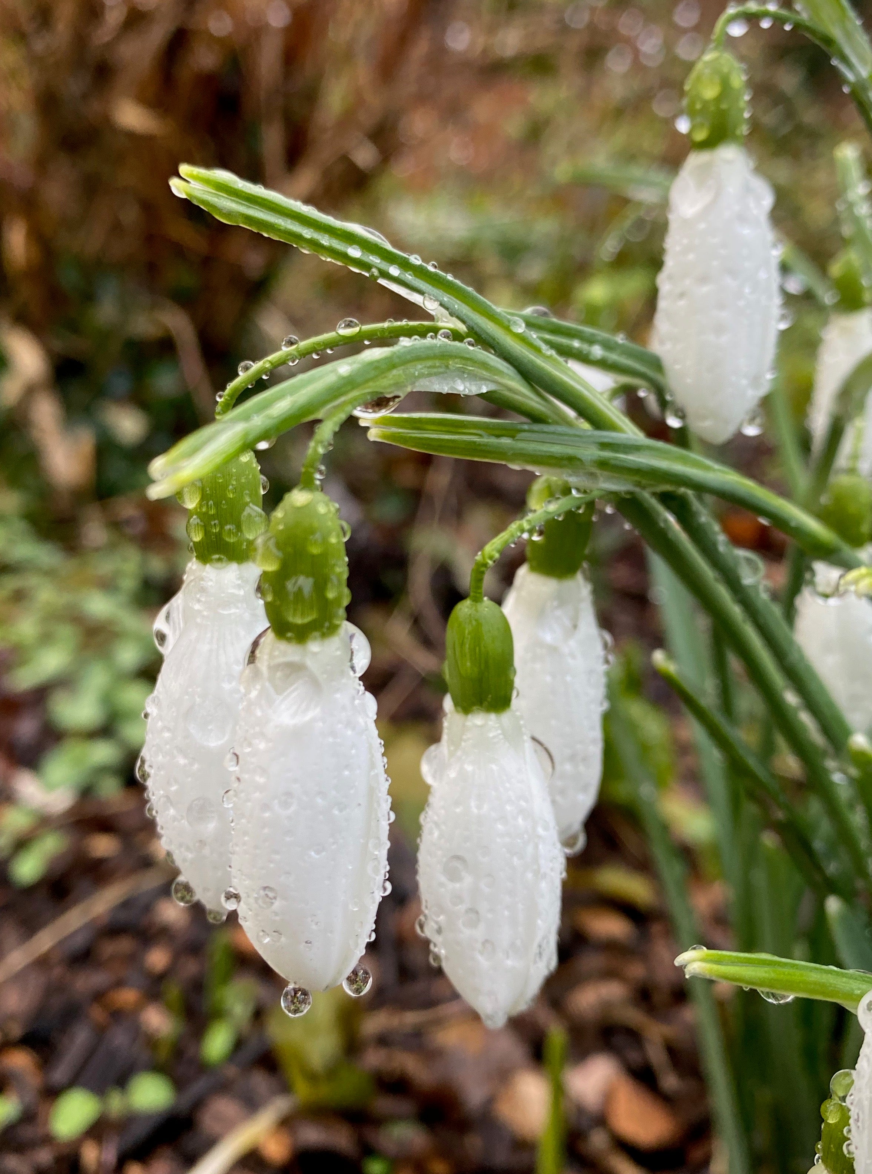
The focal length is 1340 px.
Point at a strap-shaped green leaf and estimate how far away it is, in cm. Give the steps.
Position in the image: (606, 466)
Endpoints: (377, 420), (856, 554)
Apparent size = √((856 − 377)² + (554 − 420)²) = 497 px
Real size ≈ 3.2 cm
Distance from the camera = focal length × real size ÷ apparent size = 1340 × 3.2 ÷ 497 = 8.6 cm
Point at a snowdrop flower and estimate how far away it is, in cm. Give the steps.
Position in the image: (309, 768)
Endpoints: (304, 486), (309, 1003)
Apparent size = √((309 − 304)² + (1003 − 486)²) = 517 px
Real size ≈ 3.0 cm
Distance from the camera = focal length × real size ÷ apparent size = 1340 × 3.0 ÷ 517 = 7.8 cm
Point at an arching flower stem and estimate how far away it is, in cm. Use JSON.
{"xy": [515, 534], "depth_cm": 8.3}
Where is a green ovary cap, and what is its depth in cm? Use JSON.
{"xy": [304, 567], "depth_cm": 7.5}
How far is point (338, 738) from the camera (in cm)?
7.8
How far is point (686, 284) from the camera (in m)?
0.096
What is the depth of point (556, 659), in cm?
9.4
